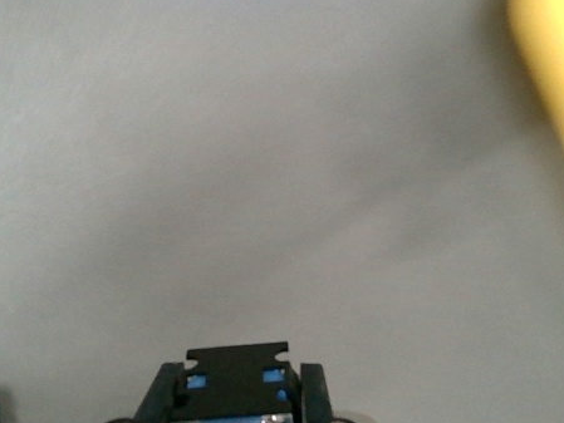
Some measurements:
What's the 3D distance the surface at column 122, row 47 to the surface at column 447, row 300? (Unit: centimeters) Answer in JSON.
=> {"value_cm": 24.6}
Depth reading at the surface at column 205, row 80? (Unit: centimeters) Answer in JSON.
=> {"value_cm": 24.4}
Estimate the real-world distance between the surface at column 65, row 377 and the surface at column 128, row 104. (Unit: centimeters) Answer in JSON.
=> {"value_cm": 20.8}
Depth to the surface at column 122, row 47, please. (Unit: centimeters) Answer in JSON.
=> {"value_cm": 23.4}
